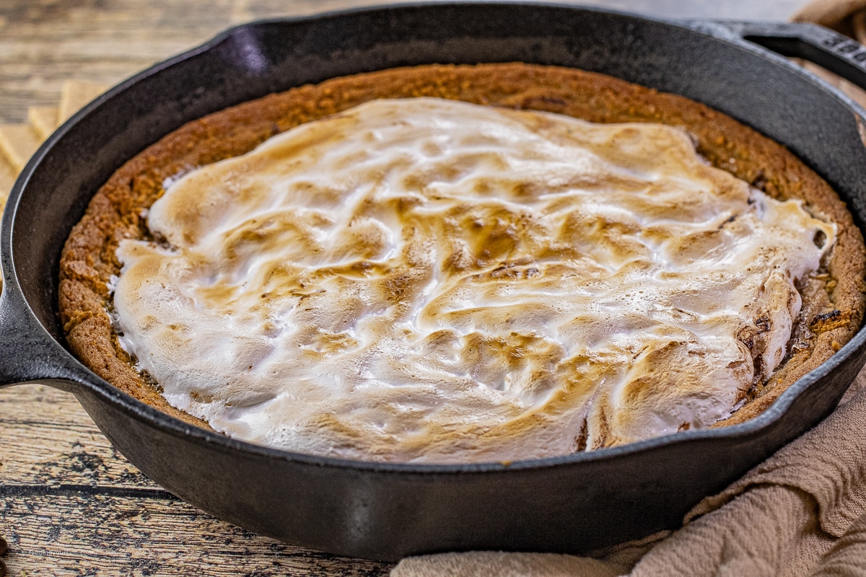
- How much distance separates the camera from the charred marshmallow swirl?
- 429 mm
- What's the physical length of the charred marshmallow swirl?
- 230 mm
